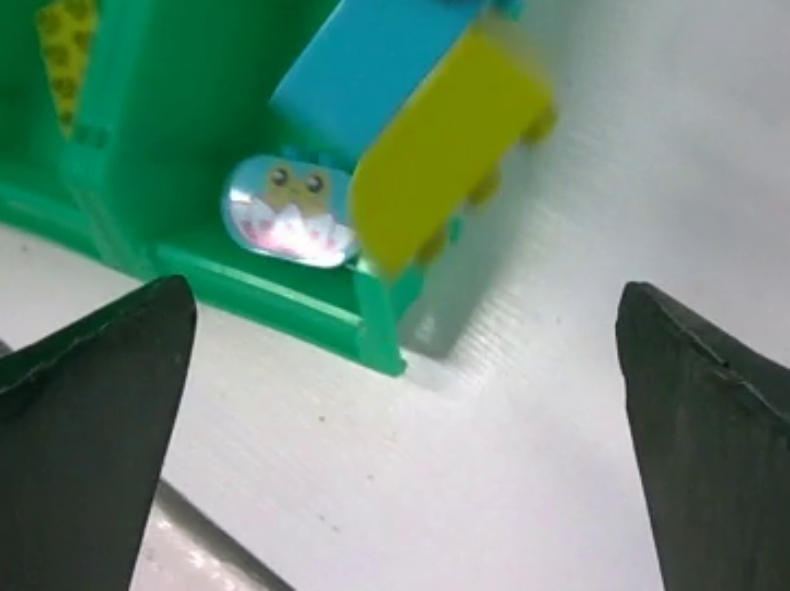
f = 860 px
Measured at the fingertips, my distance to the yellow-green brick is 0.029 m.
